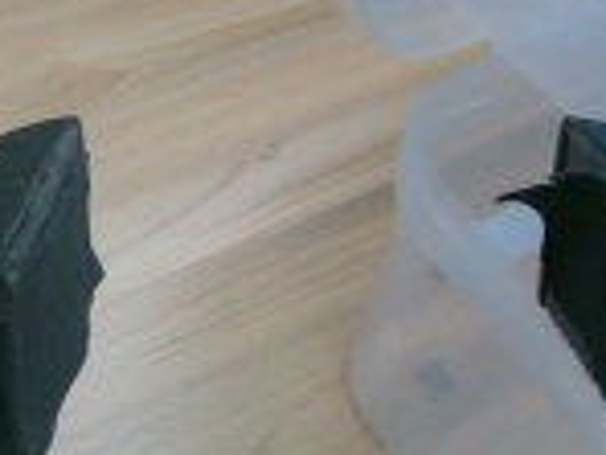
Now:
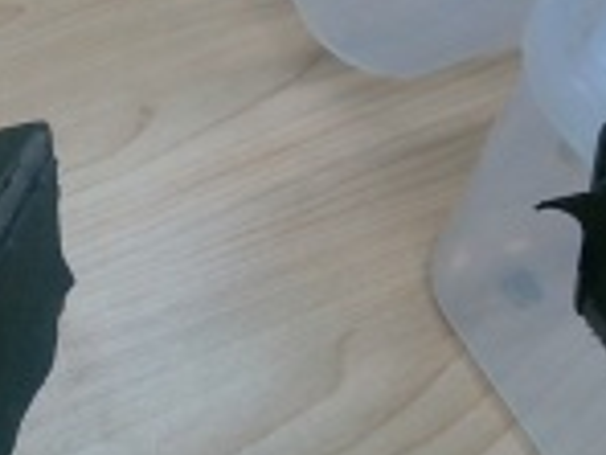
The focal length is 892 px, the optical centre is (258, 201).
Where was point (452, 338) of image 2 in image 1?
[369, 432]
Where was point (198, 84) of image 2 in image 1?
[128, 198]
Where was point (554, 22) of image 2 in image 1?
[418, 155]
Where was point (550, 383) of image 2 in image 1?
out of view
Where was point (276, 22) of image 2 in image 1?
[202, 134]
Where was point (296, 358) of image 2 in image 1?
out of view
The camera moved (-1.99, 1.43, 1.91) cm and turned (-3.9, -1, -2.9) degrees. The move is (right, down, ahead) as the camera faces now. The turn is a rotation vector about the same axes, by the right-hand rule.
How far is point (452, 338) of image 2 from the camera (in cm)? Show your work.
Same point in image 1: (369, 432)
Lens distortion: small
Without the rotation = (369, 432) rotated by (3.9, 1, 2.9) degrees = (373, 374)
Parallax in x = 373 - 452 = -79 px
Pixels from centre = 373 - 258 = 115 px
Depth = (focal length * move right - pixels from centre * move ahead) / parallax = (892 * (-1.99) - 115 * 1.91) / (-79) = (-1775.08 - 219.65) / (-79) = -1994.73 / (-79) = 25.2 cm
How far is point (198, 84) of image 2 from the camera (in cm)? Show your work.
Same point in image 1: (128, 198)
Lens distortion: small
Without the rotation = (128, 198) rotated by (3.9, 1, 2.9) degrees = (145, 131)
Parallax in x = 145 - 198 = -53 px
Pixels from centre = 145 - 258 = -113 px
Depth = (focal length * move right - pixels from centre * move ahead) / parallax = (892 * (-1.99) - (-113) * 1.91) / (-53) = (-1775.08 - (-215.83)) / (-53) = -1559.25 / (-53) = 29.4 cm
